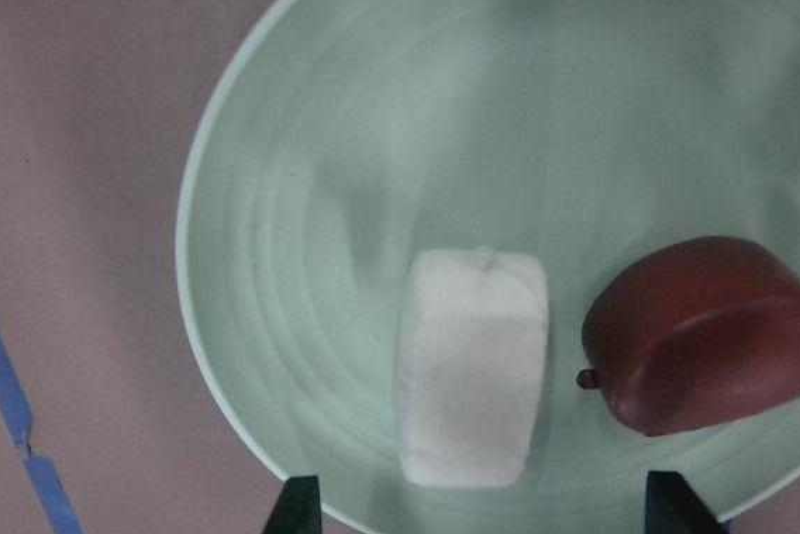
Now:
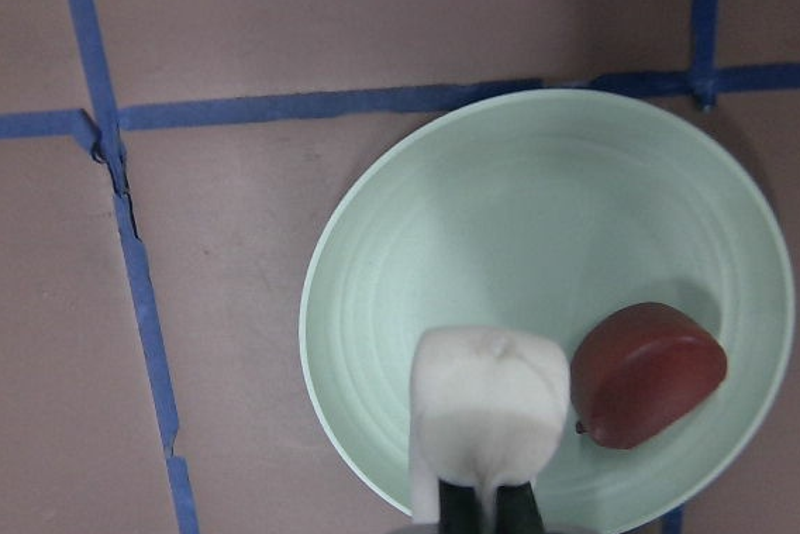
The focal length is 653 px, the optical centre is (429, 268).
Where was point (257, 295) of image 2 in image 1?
[120, 226]
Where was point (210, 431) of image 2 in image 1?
[80, 421]
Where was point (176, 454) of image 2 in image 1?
[36, 453]
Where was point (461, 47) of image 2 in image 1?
out of view
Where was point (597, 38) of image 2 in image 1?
out of view
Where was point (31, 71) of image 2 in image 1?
out of view
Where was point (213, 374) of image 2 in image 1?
[70, 343]
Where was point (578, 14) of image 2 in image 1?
out of view
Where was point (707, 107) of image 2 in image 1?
out of view
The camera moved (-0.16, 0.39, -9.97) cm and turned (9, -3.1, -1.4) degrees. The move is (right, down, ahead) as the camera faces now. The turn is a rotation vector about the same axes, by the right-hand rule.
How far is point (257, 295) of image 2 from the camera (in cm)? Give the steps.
Match in image 1: (120, 226)
Lens distortion: small
Corrected for the turn = (120, 226) rotated by (-9, 3.1, 1.4) degrees = (162, 322)
Shift in x = 162 - 257 = -95 px
Pixels from centre = 162 - 429 = -267 px
Depth = (focal length · move right - pixels from centre · move ahead) / shift = (653 · (-0.16) - (-267) · (-9.97)) / (-95) = (-104.48 - 2661.99) / (-95) = -2766.47 / (-95) = 29.1 cm
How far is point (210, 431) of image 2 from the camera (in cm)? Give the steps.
Match in image 1: (80, 421)
Lens distortion: small
Corrected for the turn = (80, 421) rotated by (-9, 3.1, 1.4) degrees = (104, 520)
Shift in x = 104 - 210 = -106 px
Pixels from centre = 104 - 429 = -325 px
Depth = (focal length · move right - pixels from centre · move ahead) / shift = (653 · (-0.16) - (-325) · (-9.97)) / (-106) = (-104.48 - 3240.25) / (-106) = -3344.73 / (-106) = 31.6 cm
